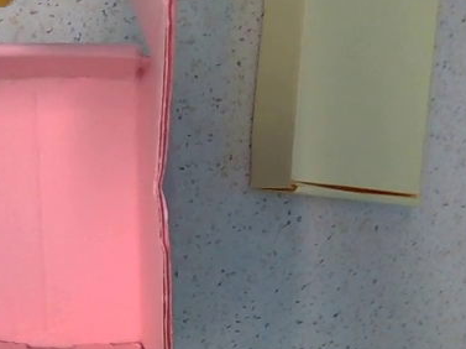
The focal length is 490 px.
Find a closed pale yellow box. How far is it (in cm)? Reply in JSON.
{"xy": [350, 69], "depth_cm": 28.6}
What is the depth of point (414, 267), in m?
0.37
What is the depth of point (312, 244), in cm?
33.6
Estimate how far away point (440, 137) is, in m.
0.37
